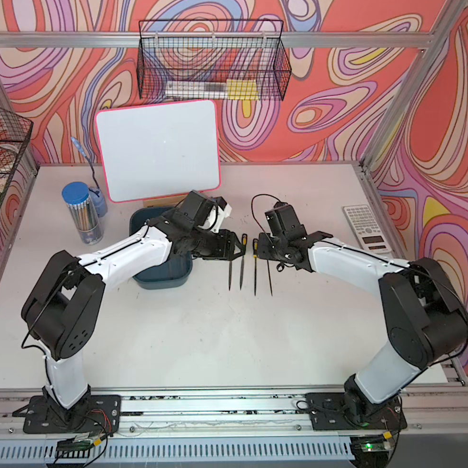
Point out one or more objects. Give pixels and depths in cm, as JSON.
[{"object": "white calculator", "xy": [361, 218], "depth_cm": 106.4}, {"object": "yellow item in basket", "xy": [234, 86], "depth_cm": 92.3}]
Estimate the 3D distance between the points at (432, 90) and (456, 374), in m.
0.723
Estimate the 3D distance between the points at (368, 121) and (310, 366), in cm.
77.8
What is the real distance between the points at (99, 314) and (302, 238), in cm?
42.7
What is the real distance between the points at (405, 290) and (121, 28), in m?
0.854
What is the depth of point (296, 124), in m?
1.148
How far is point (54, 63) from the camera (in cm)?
97.9
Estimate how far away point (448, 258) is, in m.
0.882
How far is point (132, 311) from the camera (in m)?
0.913
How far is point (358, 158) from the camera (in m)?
1.263
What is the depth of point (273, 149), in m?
1.221
